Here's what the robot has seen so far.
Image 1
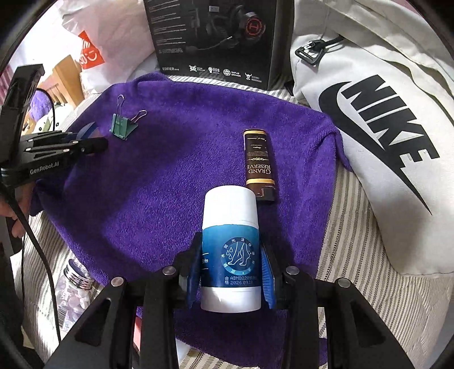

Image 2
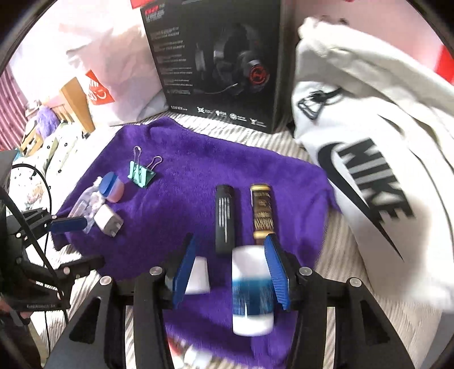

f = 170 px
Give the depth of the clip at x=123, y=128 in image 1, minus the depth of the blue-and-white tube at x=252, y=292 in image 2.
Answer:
5 centimetres
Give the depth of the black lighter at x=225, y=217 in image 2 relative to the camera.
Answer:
18 centimetres
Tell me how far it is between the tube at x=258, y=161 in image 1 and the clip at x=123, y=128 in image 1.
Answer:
16 centimetres
